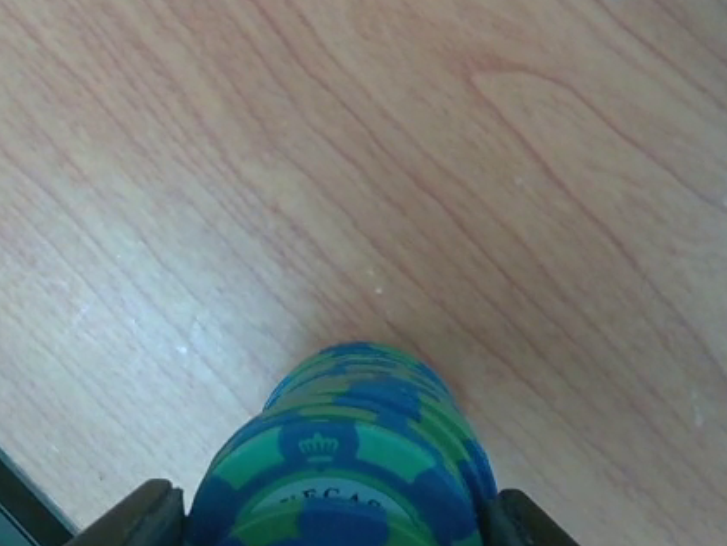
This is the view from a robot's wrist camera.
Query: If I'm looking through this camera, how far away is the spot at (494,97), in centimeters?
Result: 12.9
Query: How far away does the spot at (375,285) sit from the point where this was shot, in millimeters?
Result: 134
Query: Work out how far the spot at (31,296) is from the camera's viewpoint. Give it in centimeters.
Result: 13.8
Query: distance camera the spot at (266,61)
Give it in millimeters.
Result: 130
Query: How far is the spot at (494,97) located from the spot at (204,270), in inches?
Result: 2.6
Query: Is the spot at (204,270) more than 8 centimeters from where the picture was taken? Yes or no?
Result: yes
